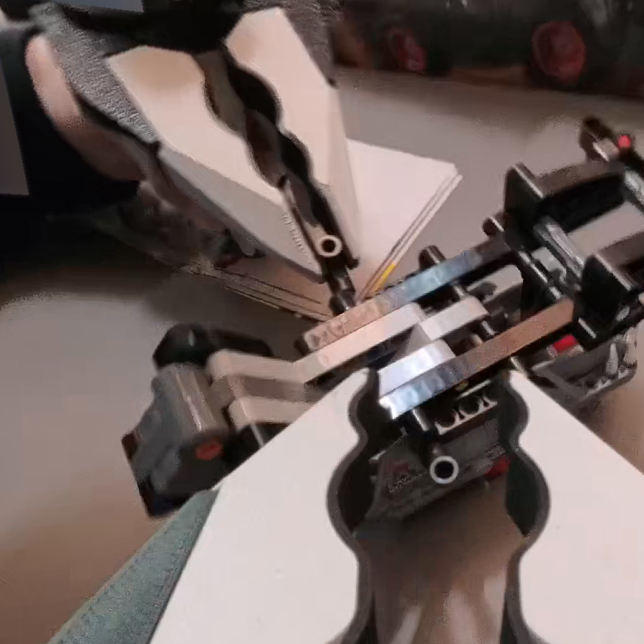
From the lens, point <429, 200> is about 32.6 centimeters away.
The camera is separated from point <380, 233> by 31.6 centimeters.
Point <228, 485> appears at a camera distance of 9.6 centimeters.
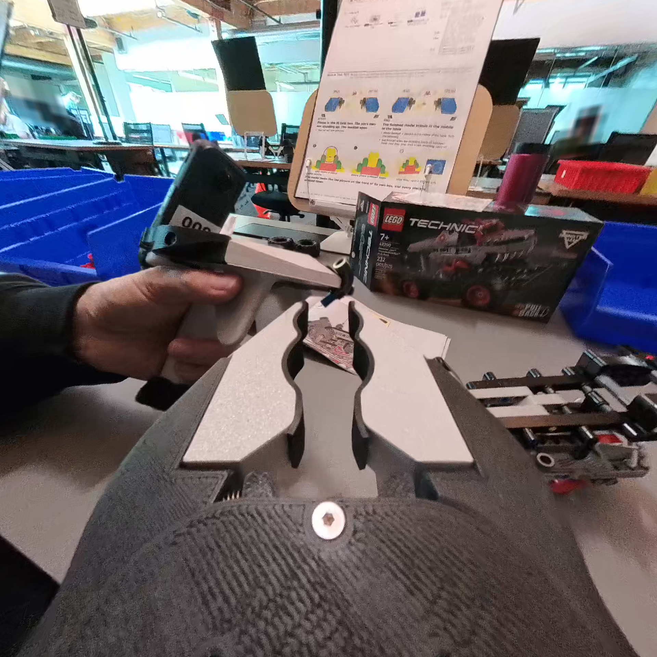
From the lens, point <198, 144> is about 20.4 centimeters away.
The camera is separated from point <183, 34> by 499.7 centimeters.
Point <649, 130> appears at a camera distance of 489.0 centimeters.
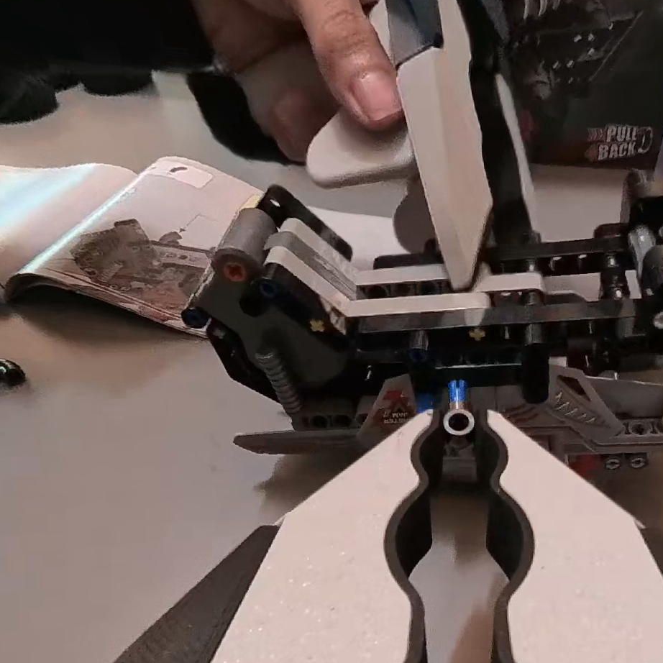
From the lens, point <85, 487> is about 23.2 centimeters away.
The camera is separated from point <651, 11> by 34.3 centimeters.
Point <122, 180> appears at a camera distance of 41.9 centimeters.
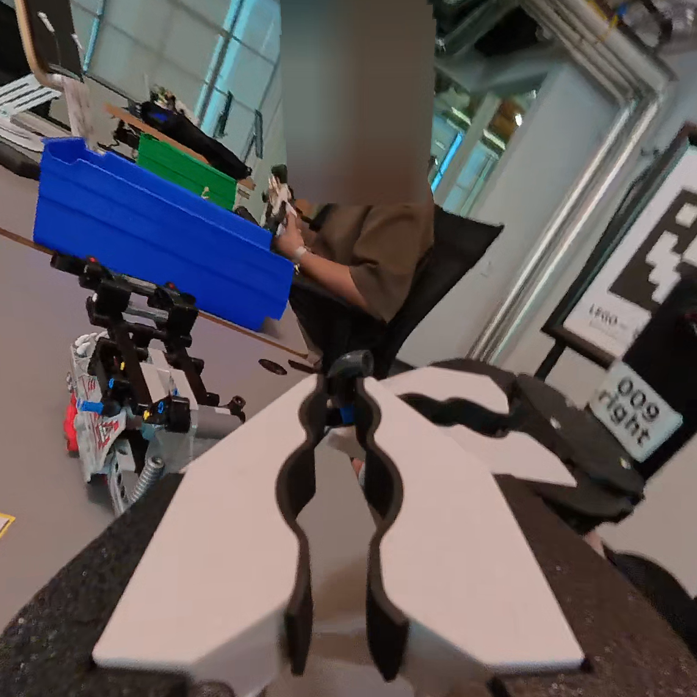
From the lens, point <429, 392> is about 18.4 centimeters away.
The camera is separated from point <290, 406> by 11.7 centimeters.
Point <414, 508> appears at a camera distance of 8.5 centimeters.
